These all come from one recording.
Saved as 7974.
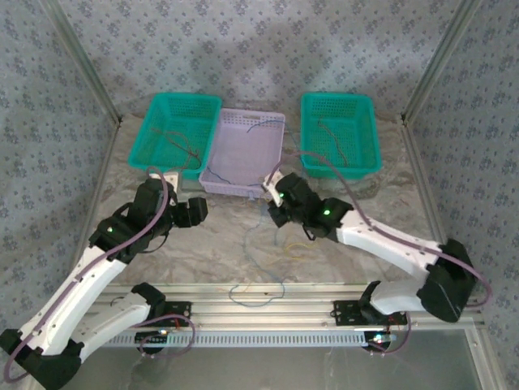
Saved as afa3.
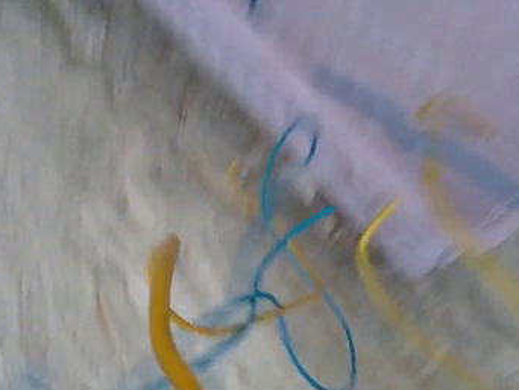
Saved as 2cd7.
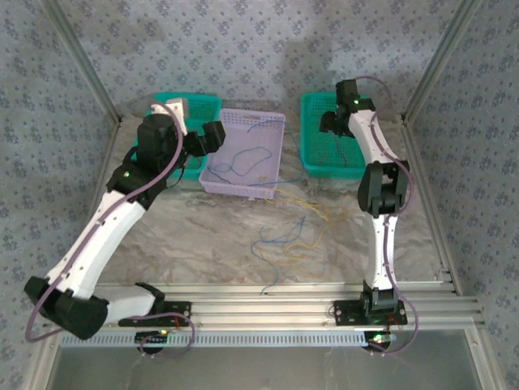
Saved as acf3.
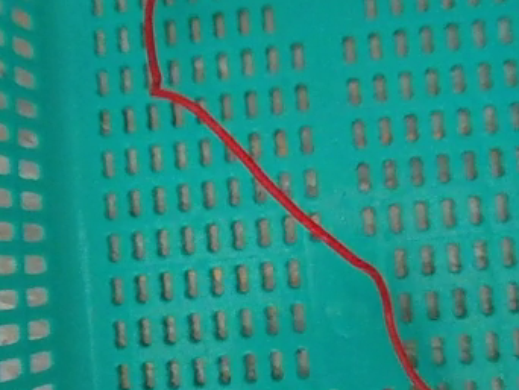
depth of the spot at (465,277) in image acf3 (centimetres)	19
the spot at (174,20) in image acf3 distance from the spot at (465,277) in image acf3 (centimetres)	14
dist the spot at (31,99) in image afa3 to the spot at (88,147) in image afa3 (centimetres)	4
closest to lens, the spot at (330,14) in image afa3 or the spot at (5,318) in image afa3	spot at (5,318) in image afa3
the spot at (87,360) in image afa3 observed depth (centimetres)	25
